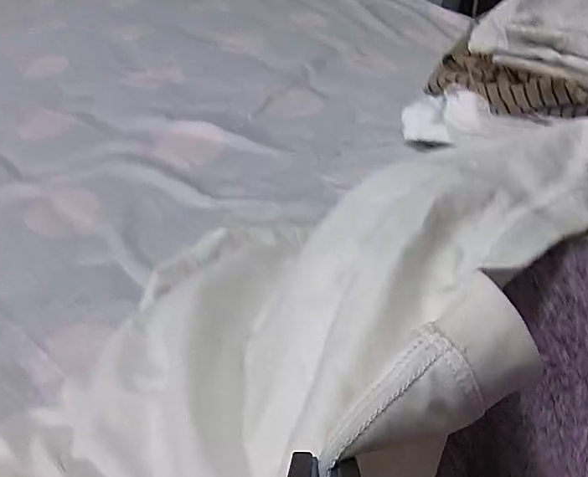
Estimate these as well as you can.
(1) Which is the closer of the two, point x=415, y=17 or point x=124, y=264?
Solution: Point x=124, y=264.
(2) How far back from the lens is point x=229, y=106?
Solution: 653 millimeters.
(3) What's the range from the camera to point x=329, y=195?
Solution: 525 millimeters.
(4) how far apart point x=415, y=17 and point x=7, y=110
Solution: Best guess: 578 millimeters.
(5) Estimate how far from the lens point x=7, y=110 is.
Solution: It's 672 millimeters away.
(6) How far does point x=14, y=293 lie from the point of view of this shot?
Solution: Its depth is about 438 millimeters.
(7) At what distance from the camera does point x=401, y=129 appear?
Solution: It's about 617 millimeters away.
